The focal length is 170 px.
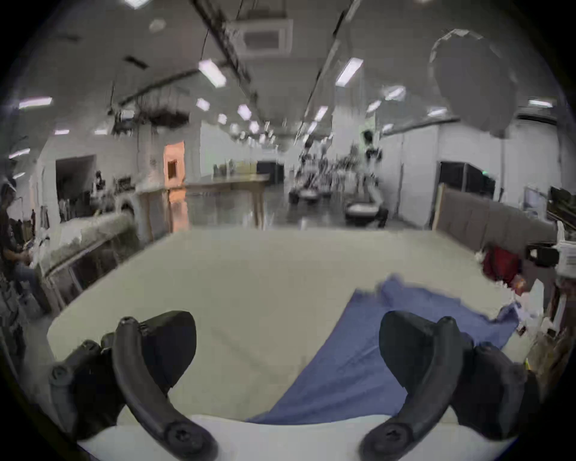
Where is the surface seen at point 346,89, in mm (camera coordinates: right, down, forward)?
(2059, -5046, 4494)

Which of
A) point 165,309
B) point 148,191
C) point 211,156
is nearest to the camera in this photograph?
point 165,309

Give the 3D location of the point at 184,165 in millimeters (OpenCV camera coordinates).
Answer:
(-4290, -2708, 5915)

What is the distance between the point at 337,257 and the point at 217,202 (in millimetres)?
5145

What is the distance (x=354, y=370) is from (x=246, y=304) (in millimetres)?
339

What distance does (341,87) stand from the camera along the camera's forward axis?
4.482 m

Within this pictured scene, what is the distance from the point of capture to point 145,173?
518.8 centimetres

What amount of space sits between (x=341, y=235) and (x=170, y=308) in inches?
37.54

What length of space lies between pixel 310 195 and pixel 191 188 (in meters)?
2.644

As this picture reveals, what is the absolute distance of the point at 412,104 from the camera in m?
5.389

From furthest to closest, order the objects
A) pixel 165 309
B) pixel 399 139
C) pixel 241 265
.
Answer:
pixel 399 139 → pixel 241 265 → pixel 165 309

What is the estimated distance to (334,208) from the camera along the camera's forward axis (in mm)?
3986

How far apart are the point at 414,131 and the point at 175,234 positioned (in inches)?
149.29

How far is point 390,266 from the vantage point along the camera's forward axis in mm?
643

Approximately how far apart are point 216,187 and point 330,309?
175.2 cm

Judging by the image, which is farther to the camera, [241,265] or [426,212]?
[426,212]

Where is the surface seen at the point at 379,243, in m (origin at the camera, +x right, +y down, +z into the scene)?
(0.516, 0.073, 0.883)

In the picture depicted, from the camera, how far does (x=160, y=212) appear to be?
223.2cm

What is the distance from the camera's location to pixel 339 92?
457.4 cm

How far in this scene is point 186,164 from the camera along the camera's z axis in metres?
5.900

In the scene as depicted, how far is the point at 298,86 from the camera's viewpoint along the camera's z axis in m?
5.699

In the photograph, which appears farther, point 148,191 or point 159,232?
point 159,232

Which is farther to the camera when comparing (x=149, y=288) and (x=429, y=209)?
(x=429, y=209)
